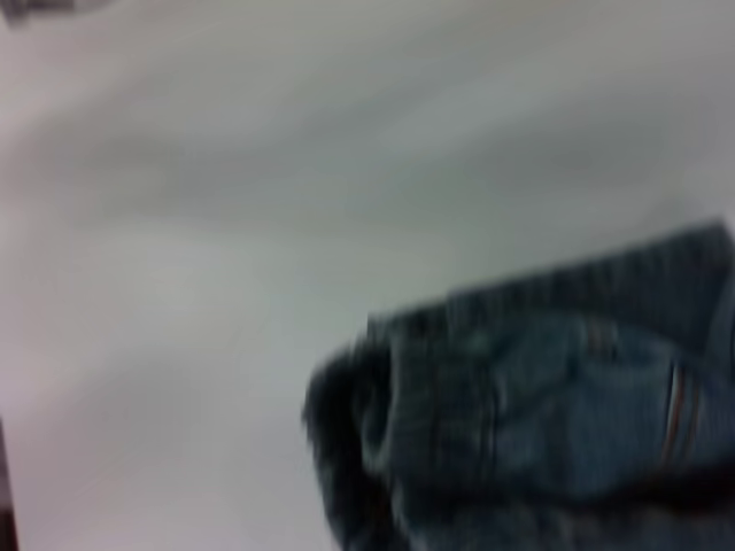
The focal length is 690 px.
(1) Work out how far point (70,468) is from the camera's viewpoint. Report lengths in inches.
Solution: 14.5 inches
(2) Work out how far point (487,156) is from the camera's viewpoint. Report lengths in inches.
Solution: 15.1 inches
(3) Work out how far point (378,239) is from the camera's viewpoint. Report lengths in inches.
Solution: 15.0 inches
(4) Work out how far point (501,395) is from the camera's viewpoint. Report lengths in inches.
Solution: 10.4 inches
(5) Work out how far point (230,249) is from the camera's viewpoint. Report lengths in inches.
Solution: 15.7 inches
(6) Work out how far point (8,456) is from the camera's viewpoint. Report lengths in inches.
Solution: 14.9 inches
